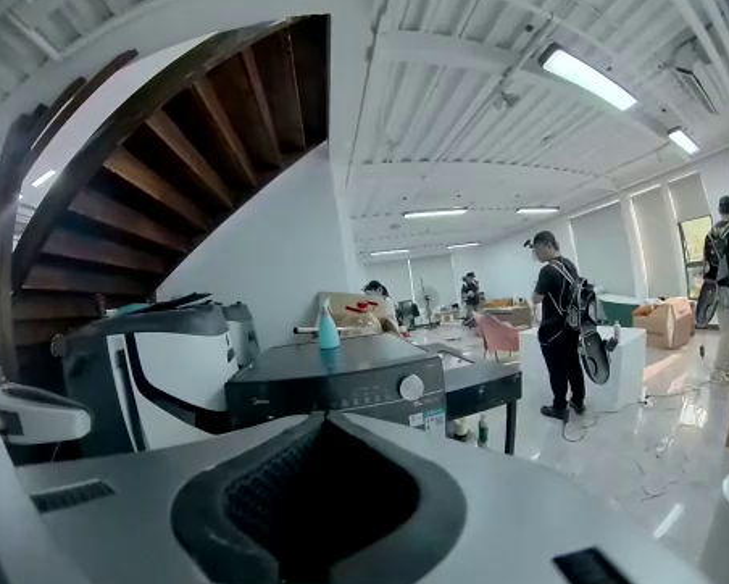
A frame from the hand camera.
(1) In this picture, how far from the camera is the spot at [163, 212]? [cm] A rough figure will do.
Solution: 126 cm
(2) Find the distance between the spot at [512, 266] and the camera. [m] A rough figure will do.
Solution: 5.63 m
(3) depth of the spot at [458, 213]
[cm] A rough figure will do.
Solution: 438 cm
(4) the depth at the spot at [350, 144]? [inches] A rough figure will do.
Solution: 79 in
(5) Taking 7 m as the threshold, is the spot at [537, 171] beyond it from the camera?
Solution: No
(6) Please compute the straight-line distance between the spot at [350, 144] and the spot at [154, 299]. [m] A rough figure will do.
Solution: 2.26 m
